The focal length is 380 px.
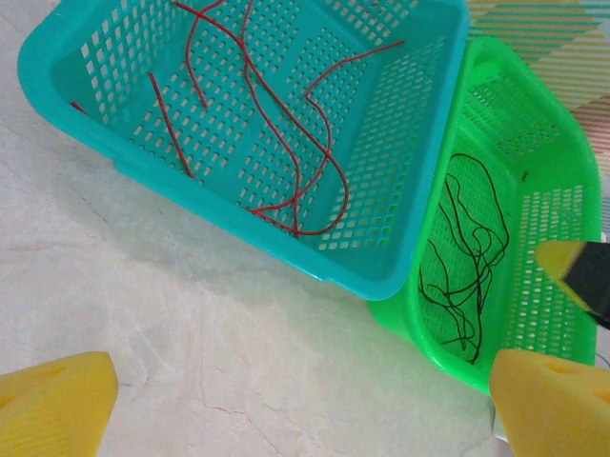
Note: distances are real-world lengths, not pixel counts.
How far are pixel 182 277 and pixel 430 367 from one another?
28.0cm

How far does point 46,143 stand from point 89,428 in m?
0.254

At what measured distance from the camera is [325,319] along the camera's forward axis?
35.1cm

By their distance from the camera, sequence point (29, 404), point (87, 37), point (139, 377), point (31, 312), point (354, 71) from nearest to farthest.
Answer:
point (29, 404) < point (87, 37) < point (31, 312) < point (139, 377) < point (354, 71)

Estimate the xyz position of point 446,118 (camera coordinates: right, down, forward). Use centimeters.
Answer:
(13.1, -9.9, 33.2)

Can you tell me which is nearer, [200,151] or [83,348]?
[83,348]

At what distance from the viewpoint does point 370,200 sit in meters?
0.333

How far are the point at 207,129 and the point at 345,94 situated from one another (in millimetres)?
172

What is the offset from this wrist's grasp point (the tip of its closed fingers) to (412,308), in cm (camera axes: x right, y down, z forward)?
(8.3, 2.4, 18.6)

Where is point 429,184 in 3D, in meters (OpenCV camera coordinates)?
(0.106, -0.037, 0.304)

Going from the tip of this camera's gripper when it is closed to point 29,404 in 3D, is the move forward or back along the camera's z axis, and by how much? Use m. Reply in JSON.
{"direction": "back", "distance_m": 0.026}

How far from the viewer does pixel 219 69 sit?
34.4cm

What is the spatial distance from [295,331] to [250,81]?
23.5 cm

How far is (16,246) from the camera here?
24.8 cm

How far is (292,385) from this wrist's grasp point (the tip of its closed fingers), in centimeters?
25.0

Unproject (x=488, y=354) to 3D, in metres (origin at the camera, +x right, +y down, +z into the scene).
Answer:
(0.222, 0.147, 0.436)

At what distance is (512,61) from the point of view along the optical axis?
428 millimetres

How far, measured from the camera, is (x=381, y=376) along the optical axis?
0.369 m

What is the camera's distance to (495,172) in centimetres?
52.6

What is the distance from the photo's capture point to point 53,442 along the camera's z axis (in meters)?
0.072

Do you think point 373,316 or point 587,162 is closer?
point 373,316

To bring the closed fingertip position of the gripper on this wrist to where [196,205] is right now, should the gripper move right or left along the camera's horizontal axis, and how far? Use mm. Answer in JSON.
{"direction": "left", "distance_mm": 58}

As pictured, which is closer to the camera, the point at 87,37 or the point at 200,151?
the point at 87,37

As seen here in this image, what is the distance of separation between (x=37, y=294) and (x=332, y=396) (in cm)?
24.9

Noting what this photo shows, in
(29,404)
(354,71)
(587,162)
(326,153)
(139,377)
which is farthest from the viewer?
(587,162)

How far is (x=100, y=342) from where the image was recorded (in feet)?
0.854

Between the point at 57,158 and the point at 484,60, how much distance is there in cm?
44.0
